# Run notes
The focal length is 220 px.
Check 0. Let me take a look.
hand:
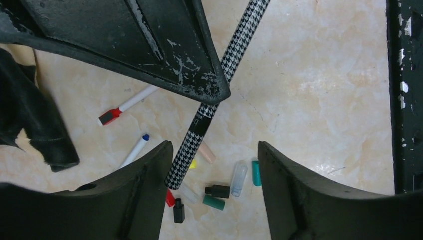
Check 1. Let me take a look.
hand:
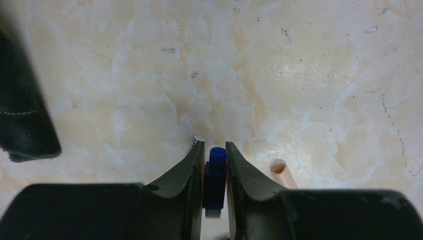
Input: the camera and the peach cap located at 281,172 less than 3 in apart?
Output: nope
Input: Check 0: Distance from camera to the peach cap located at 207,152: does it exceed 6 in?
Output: yep
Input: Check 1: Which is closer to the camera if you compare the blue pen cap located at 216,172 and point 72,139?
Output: the blue pen cap located at 216,172
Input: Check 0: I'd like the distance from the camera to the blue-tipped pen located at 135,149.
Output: 11.7 in
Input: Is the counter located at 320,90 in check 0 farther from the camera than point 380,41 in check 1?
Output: yep
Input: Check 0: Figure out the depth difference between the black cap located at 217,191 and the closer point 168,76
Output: 7.3 in
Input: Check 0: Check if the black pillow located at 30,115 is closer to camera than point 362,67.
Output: nope
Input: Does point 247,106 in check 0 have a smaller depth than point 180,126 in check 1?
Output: nope
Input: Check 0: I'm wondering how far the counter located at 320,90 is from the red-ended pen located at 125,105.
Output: 9.7 in
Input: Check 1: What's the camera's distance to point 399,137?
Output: 5.9 in
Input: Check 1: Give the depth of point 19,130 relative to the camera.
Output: 6.9 in
